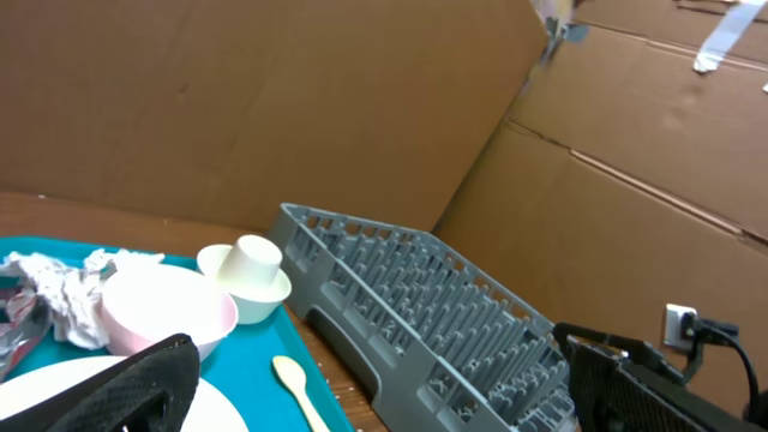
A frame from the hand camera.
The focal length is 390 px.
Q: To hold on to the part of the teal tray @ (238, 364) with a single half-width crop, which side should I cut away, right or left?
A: right
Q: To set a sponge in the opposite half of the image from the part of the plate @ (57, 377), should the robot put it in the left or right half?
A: right
